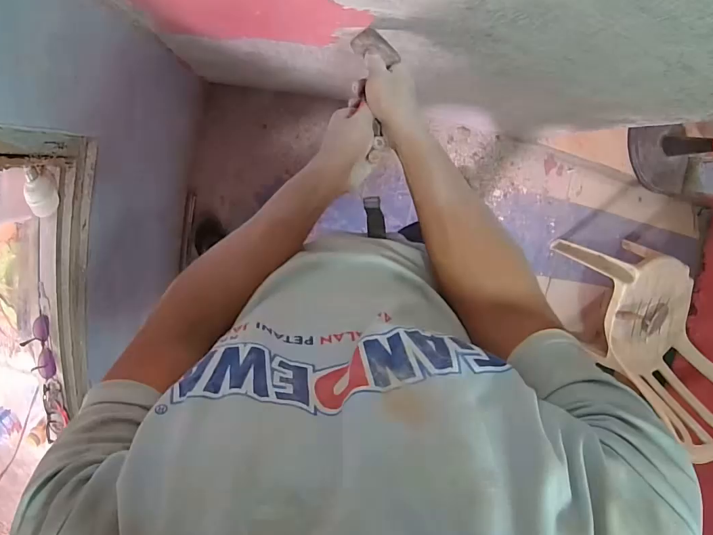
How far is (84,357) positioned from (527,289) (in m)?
0.830

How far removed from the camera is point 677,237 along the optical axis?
1.542 metres

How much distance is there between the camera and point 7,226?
0.775 m

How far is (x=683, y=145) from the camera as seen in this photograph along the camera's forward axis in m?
1.209

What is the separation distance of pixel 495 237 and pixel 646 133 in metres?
1.449

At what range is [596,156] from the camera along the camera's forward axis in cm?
132.0

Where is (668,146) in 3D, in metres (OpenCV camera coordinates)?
(1.226, -0.451, 1.240)

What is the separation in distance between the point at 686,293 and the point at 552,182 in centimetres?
65.5

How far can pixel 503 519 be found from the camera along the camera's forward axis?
0.170m

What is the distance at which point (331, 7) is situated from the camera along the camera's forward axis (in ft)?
1.741

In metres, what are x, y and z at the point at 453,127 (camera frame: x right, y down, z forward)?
(0.329, -0.471, 1.328)

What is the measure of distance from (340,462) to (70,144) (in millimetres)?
685

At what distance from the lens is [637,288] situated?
1048 millimetres

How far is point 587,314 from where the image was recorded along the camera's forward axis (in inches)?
59.36

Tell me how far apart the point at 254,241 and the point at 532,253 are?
4.197 ft

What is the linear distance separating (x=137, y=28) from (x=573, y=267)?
1628mm

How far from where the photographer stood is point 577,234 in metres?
1.462

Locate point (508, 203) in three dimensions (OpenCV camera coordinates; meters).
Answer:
(0.537, -0.220, 1.395)
